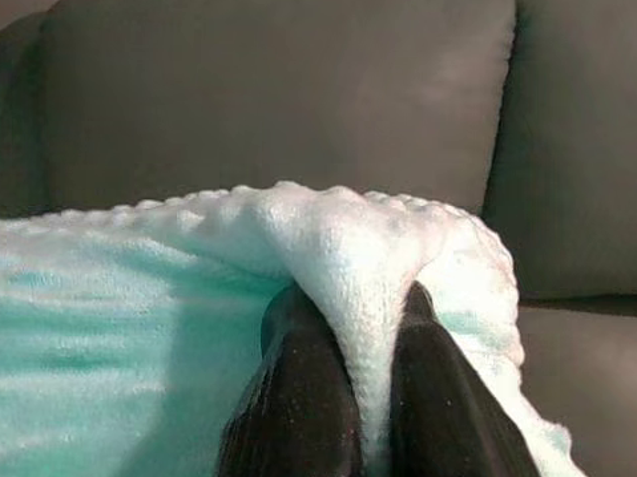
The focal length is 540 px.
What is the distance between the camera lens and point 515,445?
2.45 inches

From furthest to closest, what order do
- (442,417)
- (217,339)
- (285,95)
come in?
(285,95), (217,339), (442,417)

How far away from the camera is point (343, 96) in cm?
54.0

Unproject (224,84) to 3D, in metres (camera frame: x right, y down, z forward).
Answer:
(-0.094, -0.153, 0.545)

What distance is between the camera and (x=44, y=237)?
5.37 inches

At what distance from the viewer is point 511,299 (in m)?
0.136

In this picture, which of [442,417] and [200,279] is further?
[200,279]

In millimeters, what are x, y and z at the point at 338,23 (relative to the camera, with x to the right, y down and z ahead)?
(20, -218, 560)

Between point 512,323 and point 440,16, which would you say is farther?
point 440,16

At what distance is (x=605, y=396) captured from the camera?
57.4cm

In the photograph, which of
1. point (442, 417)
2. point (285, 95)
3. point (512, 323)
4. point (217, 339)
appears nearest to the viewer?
point (442, 417)

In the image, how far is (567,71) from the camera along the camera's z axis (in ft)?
1.848

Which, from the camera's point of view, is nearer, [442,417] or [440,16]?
[442,417]

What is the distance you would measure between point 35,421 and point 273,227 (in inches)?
2.12

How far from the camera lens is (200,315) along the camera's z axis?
108 millimetres

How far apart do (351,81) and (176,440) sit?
19.47 inches

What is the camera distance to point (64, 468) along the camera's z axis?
8.5cm

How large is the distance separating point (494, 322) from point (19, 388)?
10.0cm

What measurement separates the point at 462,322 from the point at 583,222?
1.694 feet

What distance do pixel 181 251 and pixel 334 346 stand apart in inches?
2.32

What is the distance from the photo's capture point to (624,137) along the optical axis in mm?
547

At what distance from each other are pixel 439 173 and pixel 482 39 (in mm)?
147

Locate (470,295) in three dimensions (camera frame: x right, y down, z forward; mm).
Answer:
(35, 13, 124)
